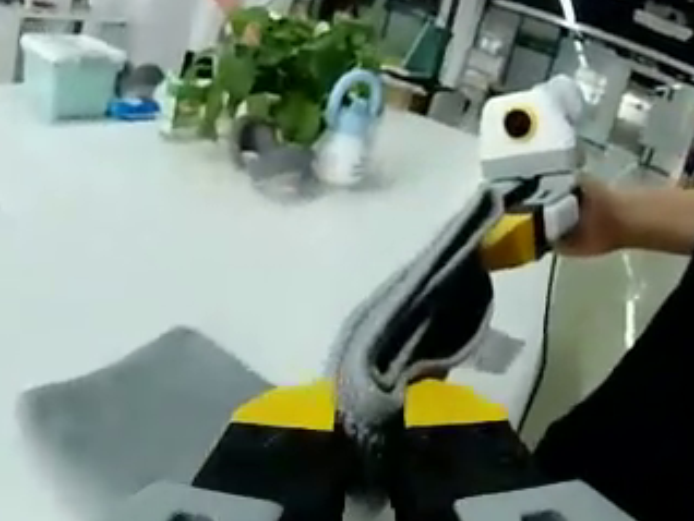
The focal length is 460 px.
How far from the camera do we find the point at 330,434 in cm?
8.8

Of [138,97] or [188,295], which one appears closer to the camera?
[188,295]

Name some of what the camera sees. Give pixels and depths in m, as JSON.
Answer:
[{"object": "grey towel", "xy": [173, 400], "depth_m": 0.316}]

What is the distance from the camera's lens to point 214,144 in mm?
842

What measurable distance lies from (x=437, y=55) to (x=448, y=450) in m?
2.035

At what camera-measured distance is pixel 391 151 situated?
1142 mm

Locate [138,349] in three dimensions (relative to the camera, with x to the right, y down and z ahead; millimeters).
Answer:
(-170, 79, 349)

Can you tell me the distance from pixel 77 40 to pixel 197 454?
2.924 feet

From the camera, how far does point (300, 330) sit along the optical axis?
0.439m

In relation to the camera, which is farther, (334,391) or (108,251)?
(108,251)

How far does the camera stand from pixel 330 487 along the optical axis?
0.071 m

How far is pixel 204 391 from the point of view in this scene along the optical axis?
33.4 centimetres

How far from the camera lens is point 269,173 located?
28.10 inches

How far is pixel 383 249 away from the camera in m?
0.636

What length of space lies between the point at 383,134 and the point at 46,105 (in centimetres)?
91.0

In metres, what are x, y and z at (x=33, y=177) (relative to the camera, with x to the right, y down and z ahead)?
(-0.432, -0.088, 0.522)

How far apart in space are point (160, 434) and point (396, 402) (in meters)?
0.246

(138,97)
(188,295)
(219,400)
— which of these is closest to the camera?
(219,400)
